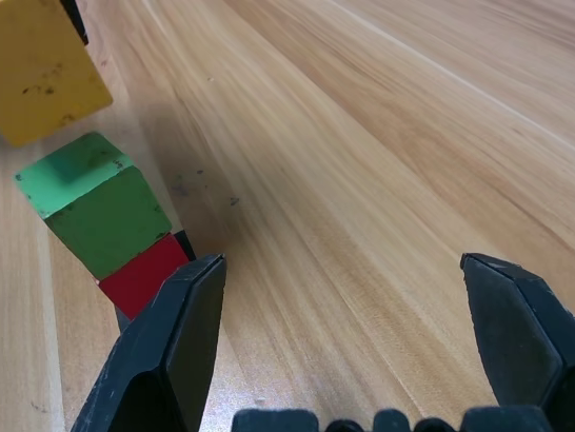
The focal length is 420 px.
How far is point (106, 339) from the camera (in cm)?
20.8
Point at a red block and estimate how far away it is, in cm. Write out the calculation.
Position in the image: (132, 287)
Edge pixels: (113, 303), (176, 240)
Apparent size = √((176 − 113)² + (303 − 240)²) = 89 px
Real size ≈ 4.1 cm
Depth = focal length × real size ÷ apparent size = 420 × 4.1 ÷ 89 = 19.3 cm
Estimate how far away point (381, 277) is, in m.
0.207
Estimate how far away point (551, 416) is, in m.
0.083
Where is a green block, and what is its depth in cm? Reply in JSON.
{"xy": [87, 190], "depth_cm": 15.7}
